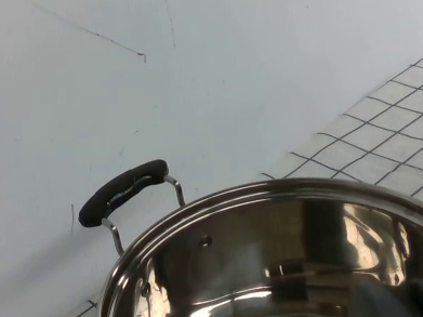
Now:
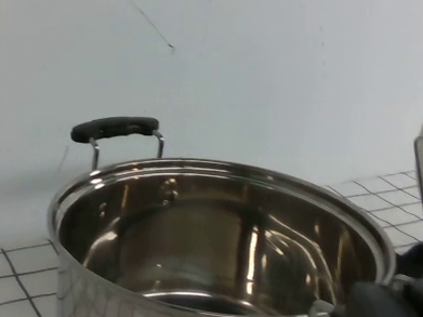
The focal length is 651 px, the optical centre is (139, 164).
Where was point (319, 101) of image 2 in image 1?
[313, 39]
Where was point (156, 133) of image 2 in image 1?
[168, 179]
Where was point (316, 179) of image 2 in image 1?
[332, 114]
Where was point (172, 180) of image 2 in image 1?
[204, 223]
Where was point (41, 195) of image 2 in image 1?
[65, 262]
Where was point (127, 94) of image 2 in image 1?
[115, 127]
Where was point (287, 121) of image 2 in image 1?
[287, 74]
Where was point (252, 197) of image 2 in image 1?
[298, 212]
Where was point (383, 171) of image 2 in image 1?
[394, 73]
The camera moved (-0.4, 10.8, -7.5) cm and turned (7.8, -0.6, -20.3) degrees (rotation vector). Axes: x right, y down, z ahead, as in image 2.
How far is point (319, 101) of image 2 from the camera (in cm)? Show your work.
In image 1: (313, 39)
Lens distortion: small
Without the rotation = (313, 39) rotated by (-7.8, 0.6, 20.3) degrees = (335, 195)
Shift in y = 195 - 101 = 94 px
Pixels from centre = 195 - 164 = 31 px
Depth = (focal length * move down - pixels from centre * move ahead) / shift = (651 * 10.8 - 31 * (-7.5)) / 94 = (7030.8 - (-232.5)) / 94 = 7263.3 / 94 = 77.3 cm
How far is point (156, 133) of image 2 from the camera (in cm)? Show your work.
In image 1: (168, 179)
Lens distortion: small
Without the rotation = (168, 179) rotated by (-7.8, 0.6, 20.3) degrees = (152, 277)
Shift in y = 277 - 133 = 144 px
Pixels from centre = 277 - 164 = 113 px
Depth = (focal length * move down - pixels from centre * move ahead) / shift = (651 * 10.8 - 113 * (-7.5)) / 144 = (7030.8 - (-847.5)) / 144 = 7878.3 / 144 = 54.7 cm
